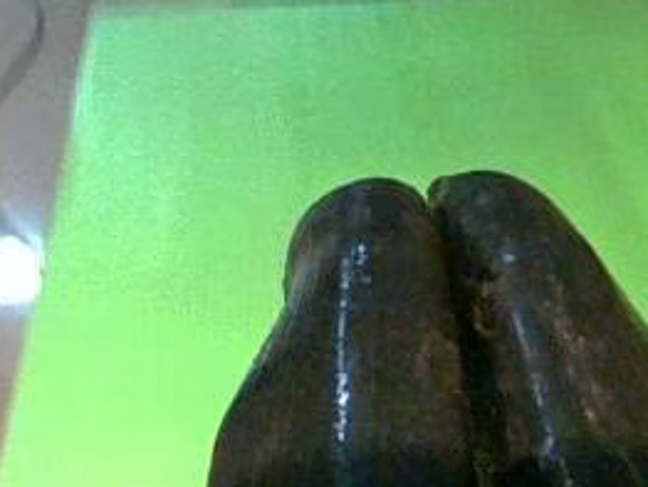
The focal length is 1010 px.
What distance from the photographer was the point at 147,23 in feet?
1.604

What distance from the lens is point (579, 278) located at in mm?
74

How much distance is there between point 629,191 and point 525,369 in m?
0.338

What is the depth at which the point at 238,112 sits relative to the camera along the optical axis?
0.431 meters

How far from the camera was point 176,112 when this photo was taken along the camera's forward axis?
1.419ft

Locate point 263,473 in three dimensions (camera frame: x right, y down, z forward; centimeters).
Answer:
(-0.3, 1.4, 6.3)

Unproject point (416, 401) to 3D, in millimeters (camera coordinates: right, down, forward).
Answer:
(6, 10, 64)

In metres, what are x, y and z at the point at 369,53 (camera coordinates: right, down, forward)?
(0.022, -0.089, 0.464)

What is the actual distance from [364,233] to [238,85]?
0.377 metres

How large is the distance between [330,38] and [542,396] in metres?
0.423

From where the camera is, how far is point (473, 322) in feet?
0.241

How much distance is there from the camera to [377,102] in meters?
0.433

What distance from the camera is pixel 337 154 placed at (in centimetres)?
40.7

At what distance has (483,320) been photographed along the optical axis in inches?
2.85

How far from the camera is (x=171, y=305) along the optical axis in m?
0.347
